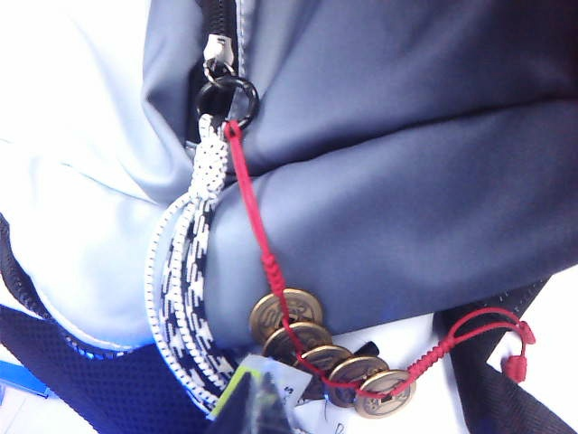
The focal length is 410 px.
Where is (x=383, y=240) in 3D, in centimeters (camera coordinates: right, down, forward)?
(2.8, 0.8, 12.8)

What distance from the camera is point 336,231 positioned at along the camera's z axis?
12.8 centimetres

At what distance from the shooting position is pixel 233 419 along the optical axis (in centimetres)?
7.9

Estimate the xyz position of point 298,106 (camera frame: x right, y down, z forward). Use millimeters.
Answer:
(1, -36, 135)

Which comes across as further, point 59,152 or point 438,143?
point 59,152

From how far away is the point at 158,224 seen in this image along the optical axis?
13.7 centimetres

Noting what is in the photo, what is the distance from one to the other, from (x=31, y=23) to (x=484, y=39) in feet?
0.67

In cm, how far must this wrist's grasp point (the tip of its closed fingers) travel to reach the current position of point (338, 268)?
4.7

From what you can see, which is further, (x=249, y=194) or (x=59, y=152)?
(x=59, y=152)

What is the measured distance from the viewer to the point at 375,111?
0.13 m

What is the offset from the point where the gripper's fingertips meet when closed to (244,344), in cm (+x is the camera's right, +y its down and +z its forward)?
(-0.8, 0.6, 4.3)

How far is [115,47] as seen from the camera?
0.18m

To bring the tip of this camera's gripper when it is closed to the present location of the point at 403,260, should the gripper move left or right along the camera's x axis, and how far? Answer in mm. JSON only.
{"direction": "right", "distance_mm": 43}

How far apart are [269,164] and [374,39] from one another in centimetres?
5.1

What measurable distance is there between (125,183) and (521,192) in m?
0.14

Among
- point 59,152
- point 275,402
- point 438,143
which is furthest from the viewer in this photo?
point 59,152

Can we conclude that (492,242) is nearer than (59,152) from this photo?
Yes

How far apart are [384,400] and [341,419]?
0.056 feet

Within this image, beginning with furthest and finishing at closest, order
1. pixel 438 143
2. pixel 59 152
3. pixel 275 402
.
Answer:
pixel 59 152, pixel 438 143, pixel 275 402

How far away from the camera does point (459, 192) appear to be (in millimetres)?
124

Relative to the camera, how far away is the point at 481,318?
0.15 meters

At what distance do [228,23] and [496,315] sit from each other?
14.7 cm

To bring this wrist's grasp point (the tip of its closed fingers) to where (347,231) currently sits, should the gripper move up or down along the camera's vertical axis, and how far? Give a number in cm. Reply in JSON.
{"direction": "up", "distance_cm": 3.2}

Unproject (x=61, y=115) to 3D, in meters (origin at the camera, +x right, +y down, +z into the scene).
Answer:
(-0.101, -0.044, 0.180)

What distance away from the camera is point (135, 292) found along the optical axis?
0.477 feet

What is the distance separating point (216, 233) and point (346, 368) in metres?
0.06

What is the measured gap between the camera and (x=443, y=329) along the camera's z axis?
152 mm
